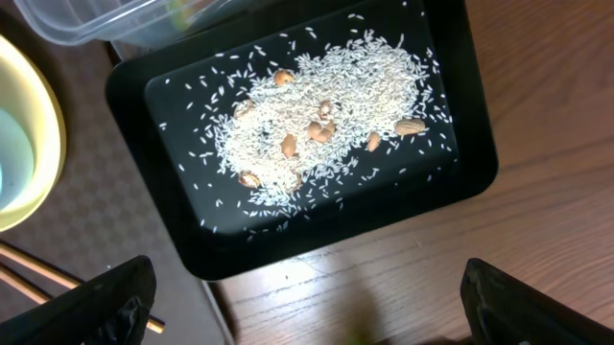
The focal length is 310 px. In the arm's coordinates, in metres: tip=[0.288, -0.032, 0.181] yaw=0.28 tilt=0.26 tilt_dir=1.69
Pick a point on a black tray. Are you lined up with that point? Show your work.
Black tray: at (451, 172)
Spot straight below the gripper: (296, 174)
Offset right in the picture ≈ 0.145 m
Offset up in the picture ≈ 0.000 m
Picture right, in the arm's axes = (cos(yaw), sin(yaw)) = (cos(0.28), sin(0.28)) = (0.961, 0.276)
Picture up, in the arm's axes = (-sin(yaw), cos(yaw)) = (-0.276, 0.961)
Move = offset right × picture right + offset up × picture up = 0.145 × (0.961, 0.276) + 0.000 × (-0.276, 0.961) = (0.139, 0.040) m
Target = tip + move = (0.288, -0.032) + (0.139, 0.040) = (0.427, 0.008) m
Length of the move = √(0.139² + 0.040²) = 0.145 m
Lined up (within 0.02 m)? 0.145 ≥ 0.02, so no
